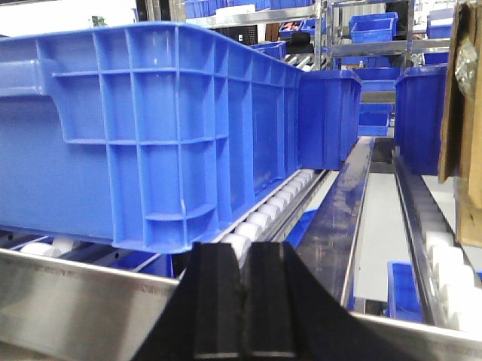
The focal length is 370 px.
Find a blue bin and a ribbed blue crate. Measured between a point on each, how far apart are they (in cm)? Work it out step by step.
Blue bin: at (328, 92), depth ~ 62.8 cm
Ribbed blue crate: at (149, 138), depth ~ 27.5 cm
Offset across the image ~ 23.9 cm
Depth offset = 62.8 - 27.5 = 35.3 cm
Distance = sqrt(offset across the image**2 + depth offset**2) = sqrt(23.9**2 + 35.3**2) = 42.6 cm
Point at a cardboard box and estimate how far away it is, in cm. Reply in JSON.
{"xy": [461, 152], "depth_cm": 32.2}
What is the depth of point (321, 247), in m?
0.27
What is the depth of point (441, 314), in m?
0.24
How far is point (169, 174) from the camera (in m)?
0.28
